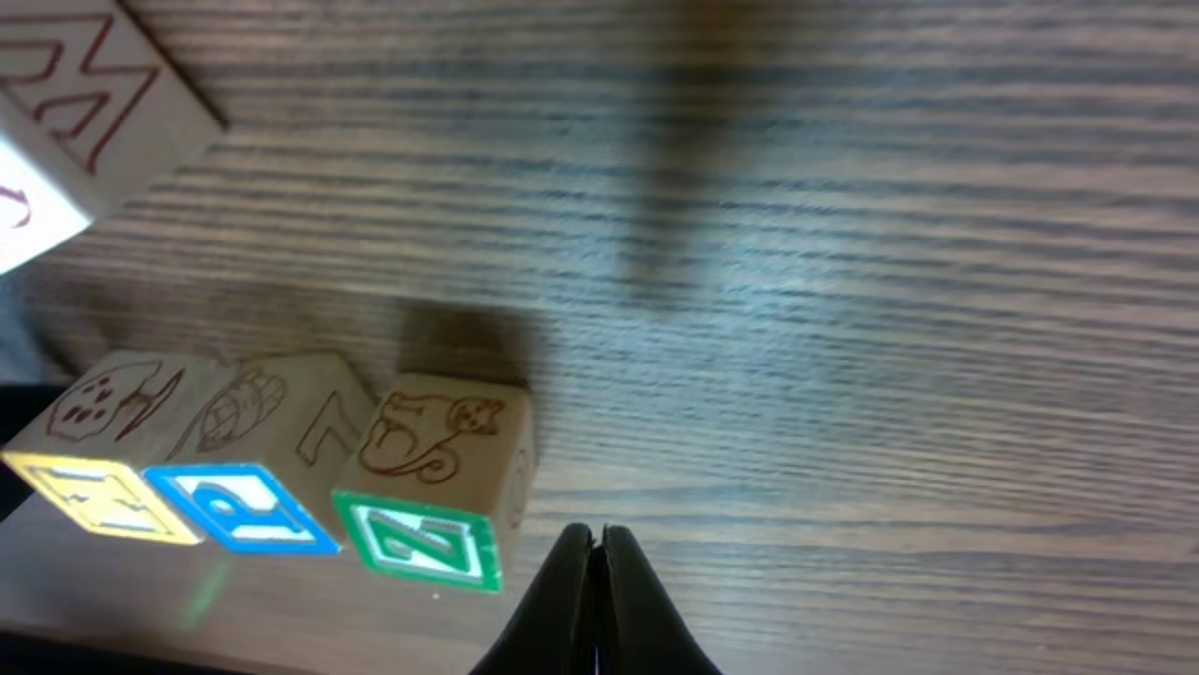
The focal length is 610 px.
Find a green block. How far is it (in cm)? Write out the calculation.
Pixel: (422, 542)
Edge pixels: (347, 530), (497, 555)
Span in the image = sqrt((497 - 347)^2 + (555 - 530)^2) = 152 px
Real span ≈ 2.9 cm
Distance from the camera = focal length * real span / span in the image = 610 * 2.9 / 152 = 11.6 cm
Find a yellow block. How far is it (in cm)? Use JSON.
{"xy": [94, 488], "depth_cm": 12.0}
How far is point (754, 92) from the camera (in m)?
0.080
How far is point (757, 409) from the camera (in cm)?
12.0
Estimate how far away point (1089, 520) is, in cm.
12.6
